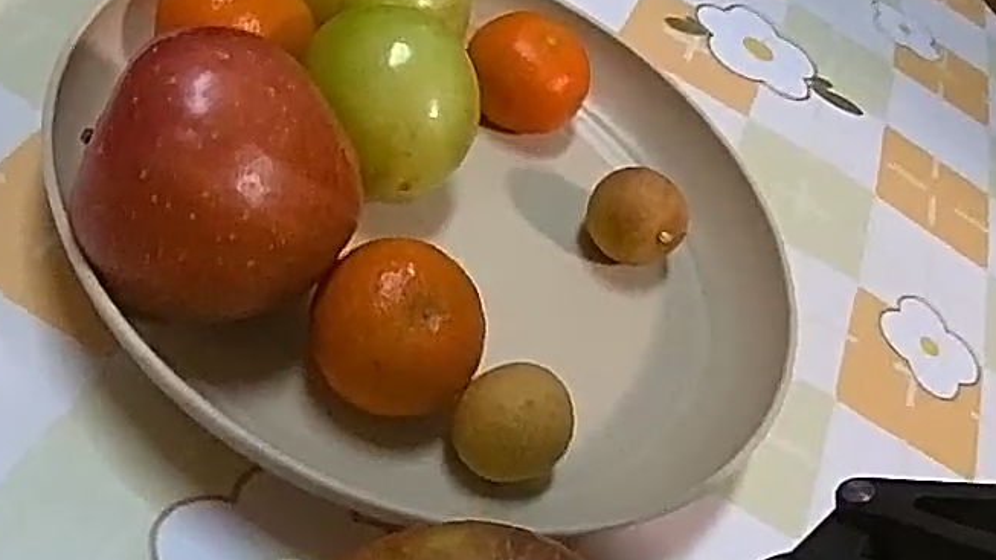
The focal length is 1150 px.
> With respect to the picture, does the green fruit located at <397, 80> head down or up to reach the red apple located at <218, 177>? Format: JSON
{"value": "down"}
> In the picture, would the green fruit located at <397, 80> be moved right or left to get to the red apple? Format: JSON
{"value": "left"}
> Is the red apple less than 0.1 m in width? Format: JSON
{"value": true}
